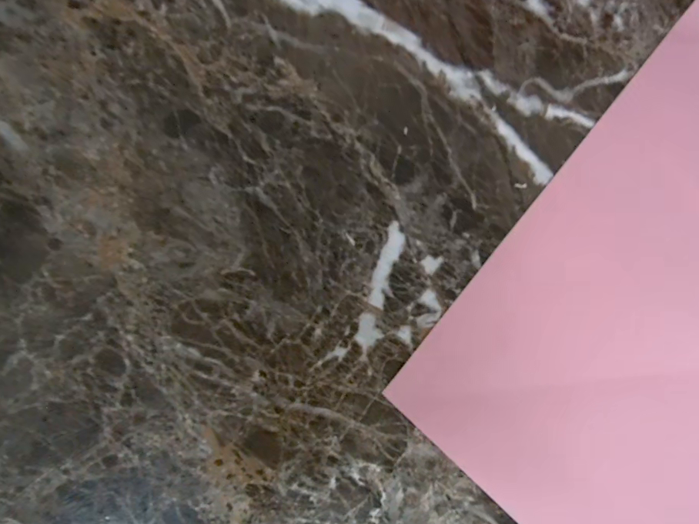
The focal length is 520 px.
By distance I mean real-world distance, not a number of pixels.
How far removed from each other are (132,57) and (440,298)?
11.0 centimetres

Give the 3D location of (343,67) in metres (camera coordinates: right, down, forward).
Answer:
(0.000, -0.056, 0.171)

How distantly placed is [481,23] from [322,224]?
85 mm

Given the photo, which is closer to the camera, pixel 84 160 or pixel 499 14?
pixel 84 160

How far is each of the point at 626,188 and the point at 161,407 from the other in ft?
0.561

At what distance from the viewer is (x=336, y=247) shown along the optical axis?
0.535 ft

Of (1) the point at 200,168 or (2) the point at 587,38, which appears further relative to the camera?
(2) the point at 587,38

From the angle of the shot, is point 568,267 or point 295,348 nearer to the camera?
point 295,348

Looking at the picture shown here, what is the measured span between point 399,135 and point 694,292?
12.7cm

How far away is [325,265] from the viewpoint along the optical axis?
162 mm

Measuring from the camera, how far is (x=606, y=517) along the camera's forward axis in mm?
167

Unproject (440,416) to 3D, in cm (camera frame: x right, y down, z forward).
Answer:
(3.0, 4.7, 16.1)

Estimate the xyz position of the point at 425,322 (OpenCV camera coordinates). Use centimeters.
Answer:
(2.5, 1.9, 16.4)

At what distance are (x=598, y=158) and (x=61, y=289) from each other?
0.576 ft

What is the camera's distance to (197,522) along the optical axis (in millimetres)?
147

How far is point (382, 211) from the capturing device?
16.7 centimetres

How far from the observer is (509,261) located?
17.3cm

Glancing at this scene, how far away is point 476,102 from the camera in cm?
17.7

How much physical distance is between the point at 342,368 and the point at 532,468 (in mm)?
73

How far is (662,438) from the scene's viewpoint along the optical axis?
0.576 feet

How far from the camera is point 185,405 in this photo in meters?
0.151
